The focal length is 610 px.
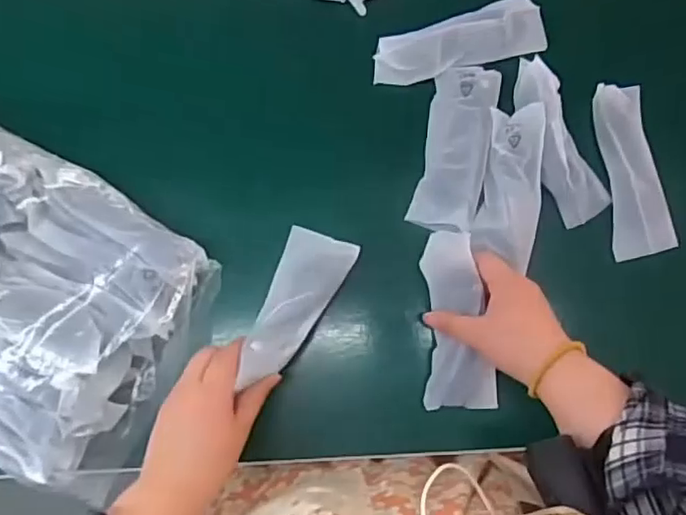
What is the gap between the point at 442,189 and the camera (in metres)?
0.518

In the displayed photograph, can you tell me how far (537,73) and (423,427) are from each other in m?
0.325

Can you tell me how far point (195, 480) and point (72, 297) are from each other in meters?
0.175

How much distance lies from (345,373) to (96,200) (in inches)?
10.05

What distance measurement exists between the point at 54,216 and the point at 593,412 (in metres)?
0.440

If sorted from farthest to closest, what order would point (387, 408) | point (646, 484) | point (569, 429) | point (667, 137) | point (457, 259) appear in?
point (667, 137) → point (387, 408) → point (457, 259) → point (569, 429) → point (646, 484)

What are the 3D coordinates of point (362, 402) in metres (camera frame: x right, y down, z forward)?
(0.019, 0.131, 0.555)

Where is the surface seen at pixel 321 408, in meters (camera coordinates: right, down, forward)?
(-0.018, 0.135, 0.553)

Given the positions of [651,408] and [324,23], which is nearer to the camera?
[651,408]

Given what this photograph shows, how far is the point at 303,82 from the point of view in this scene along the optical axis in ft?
2.539

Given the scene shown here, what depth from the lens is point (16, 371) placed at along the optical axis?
1.544 ft

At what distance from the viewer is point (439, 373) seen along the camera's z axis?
1.615 feet

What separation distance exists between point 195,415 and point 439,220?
24.5 cm

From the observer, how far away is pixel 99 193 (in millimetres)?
512

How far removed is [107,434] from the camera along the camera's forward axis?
20.04 inches

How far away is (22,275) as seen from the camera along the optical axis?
48.6 centimetres

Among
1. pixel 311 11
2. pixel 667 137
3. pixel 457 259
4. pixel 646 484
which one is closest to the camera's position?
pixel 646 484

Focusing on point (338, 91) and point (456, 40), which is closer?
point (456, 40)

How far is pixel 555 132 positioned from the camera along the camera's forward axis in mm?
502

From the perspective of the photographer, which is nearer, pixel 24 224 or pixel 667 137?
pixel 24 224

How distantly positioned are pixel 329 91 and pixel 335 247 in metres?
0.323

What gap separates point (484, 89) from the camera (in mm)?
514

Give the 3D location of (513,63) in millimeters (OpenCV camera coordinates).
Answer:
(149, -169, 523)
